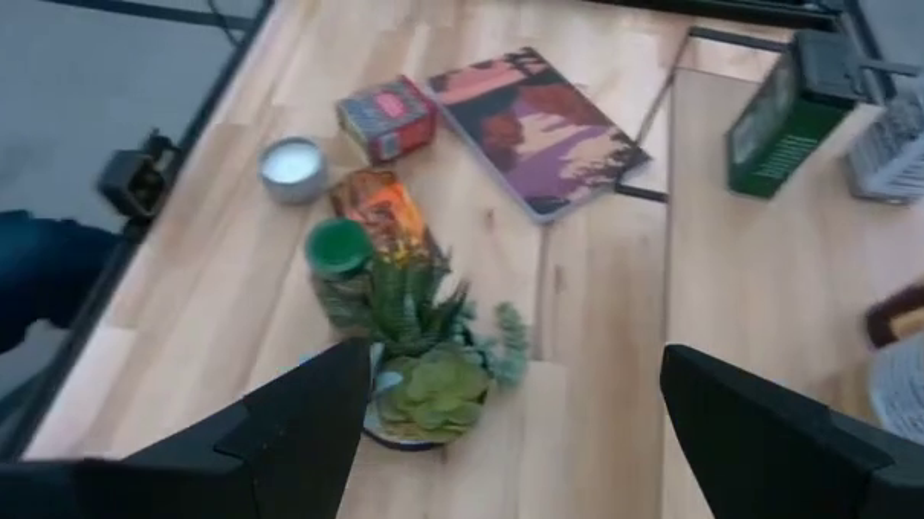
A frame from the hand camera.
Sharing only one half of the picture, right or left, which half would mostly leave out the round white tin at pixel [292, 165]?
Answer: right
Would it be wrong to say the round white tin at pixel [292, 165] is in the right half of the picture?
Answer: yes
